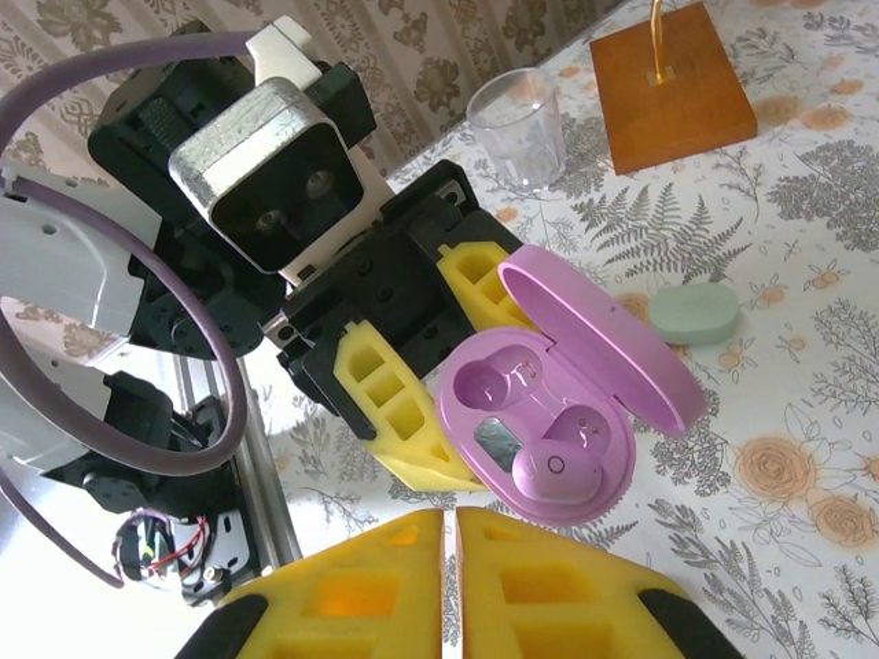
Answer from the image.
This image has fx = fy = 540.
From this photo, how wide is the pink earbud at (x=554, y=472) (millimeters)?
about 15 millimeters
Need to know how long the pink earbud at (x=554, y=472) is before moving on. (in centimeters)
about 2.2 centimeters
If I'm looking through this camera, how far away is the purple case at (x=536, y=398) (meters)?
about 0.145 meters
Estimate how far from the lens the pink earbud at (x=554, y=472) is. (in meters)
about 0.132 meters
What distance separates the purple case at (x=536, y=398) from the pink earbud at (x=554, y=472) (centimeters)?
about 2.1 centimeters
